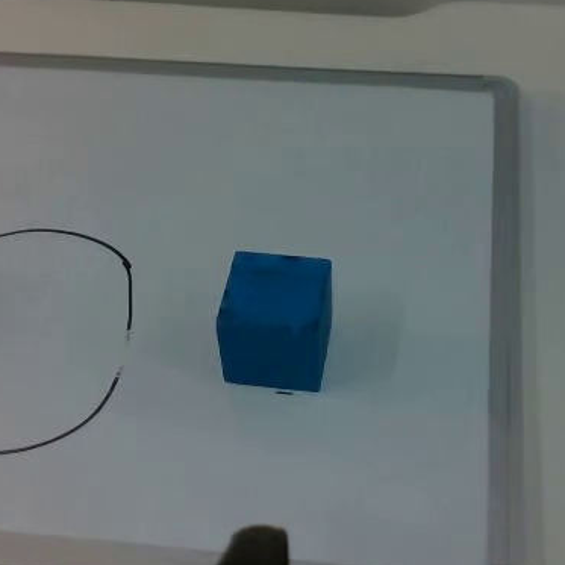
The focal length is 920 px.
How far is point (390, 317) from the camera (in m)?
0.513
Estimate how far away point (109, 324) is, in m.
0.514
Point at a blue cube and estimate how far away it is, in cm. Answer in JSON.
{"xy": [274, 317], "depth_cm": 44.3}
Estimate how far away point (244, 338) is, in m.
0.451
